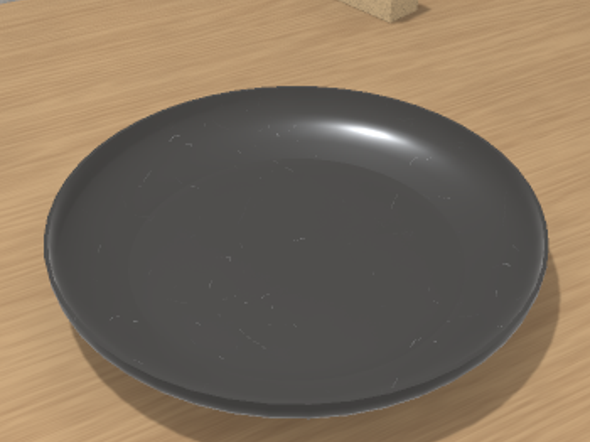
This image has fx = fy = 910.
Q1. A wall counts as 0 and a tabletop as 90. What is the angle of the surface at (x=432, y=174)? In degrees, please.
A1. 69

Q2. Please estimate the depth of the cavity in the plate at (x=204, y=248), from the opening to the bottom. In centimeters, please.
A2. 2.8

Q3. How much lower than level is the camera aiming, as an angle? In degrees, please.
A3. 39

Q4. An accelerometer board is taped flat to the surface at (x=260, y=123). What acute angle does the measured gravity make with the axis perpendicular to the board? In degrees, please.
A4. 32

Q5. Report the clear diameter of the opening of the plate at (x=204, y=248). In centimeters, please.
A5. 23.9

